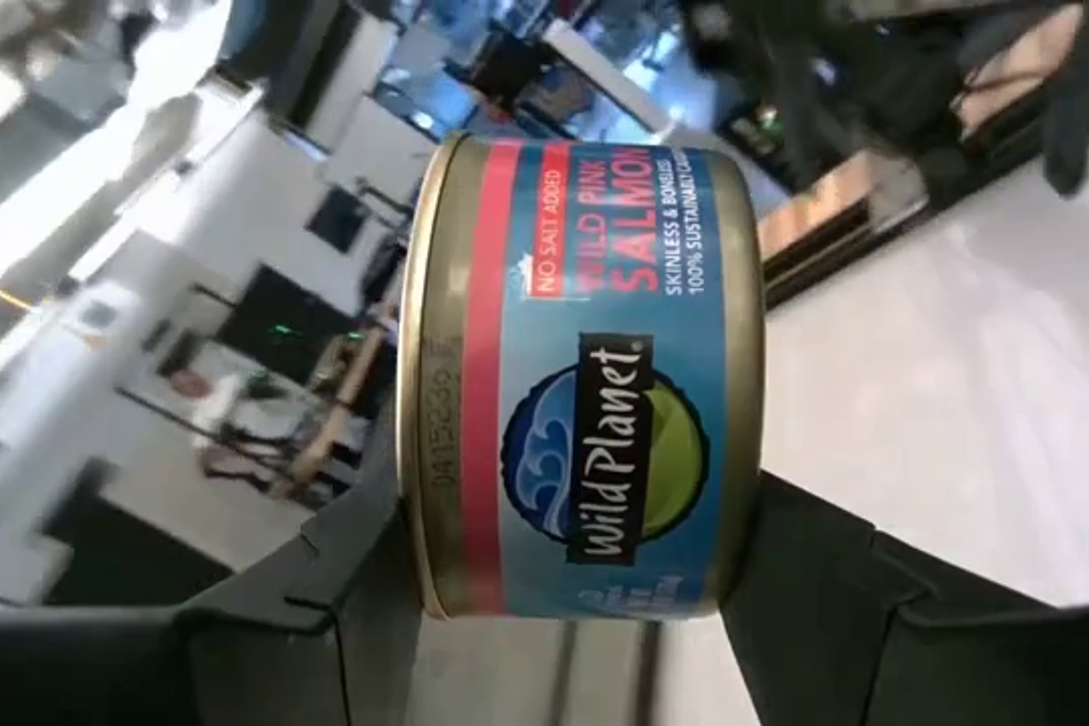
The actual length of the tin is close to 7 centimetres.
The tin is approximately 4 centimetres in width.
